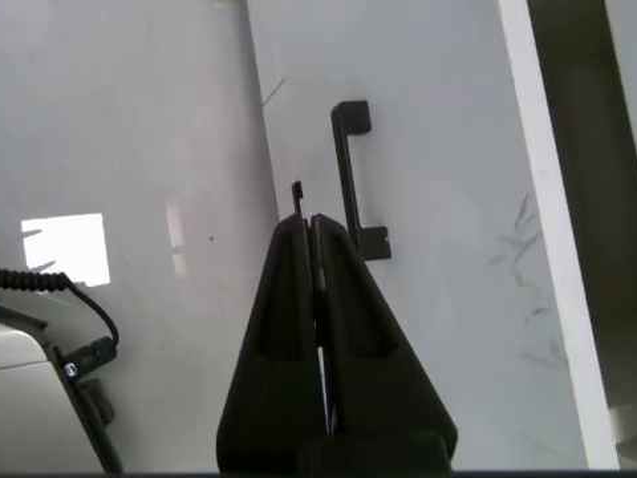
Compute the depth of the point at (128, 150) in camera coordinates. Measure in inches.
Close to 23 inches.
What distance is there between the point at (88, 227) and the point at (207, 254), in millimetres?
I'd say 164 millimetres.
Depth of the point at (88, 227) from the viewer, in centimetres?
Its depth is about 55 centimetres.
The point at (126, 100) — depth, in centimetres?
It's roughly 59 centimetres from the lens.
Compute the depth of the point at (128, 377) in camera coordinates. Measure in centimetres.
57 centimetres or so.
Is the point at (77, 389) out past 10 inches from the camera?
Yes
